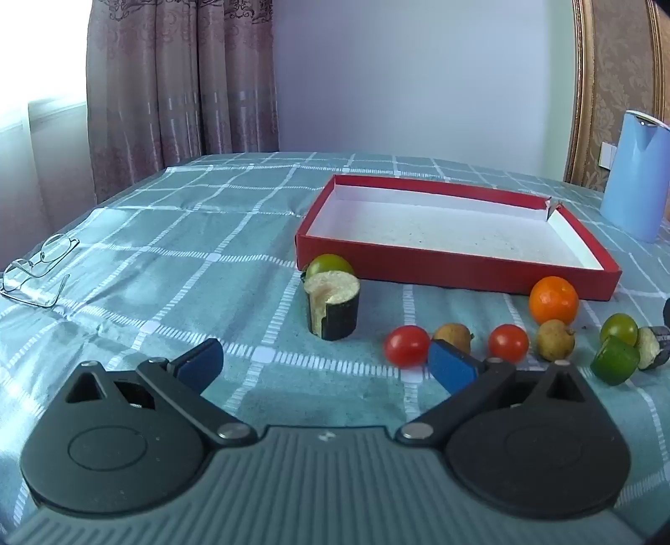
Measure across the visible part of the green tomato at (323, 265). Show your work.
Physical size ≈ 3.0 cm
Edge pixels: (306, 268), (348, 263)
Size in pixels = √((348 − 306)² + (268 − 263)²) = 42 px
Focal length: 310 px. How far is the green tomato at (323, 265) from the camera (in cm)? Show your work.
Distance from the camera = focal length × physical size ÷ size in pixels = 310 × 3.0 ÷ 42 = 22.1 cm
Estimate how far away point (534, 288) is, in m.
0.21
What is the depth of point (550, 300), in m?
0.19
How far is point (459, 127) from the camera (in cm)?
101.4
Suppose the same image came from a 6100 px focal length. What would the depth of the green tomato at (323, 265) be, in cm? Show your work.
Distance from the camera = focal length × physical size ÷ size in pixels = 6100 × 3.0 ÷ 42 = 435.7 cm
